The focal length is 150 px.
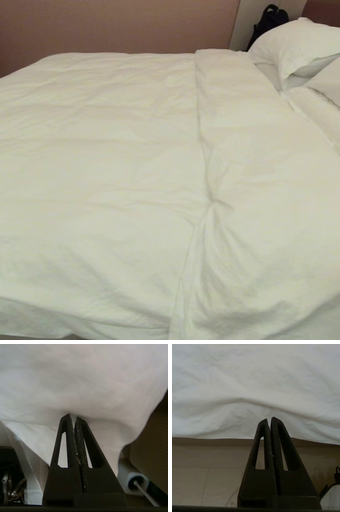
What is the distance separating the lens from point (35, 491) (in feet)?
1.687

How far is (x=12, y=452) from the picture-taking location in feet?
1.580

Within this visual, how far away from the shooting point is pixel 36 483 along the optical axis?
1.682 feet

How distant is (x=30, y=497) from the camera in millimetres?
513

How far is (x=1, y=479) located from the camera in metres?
0.550
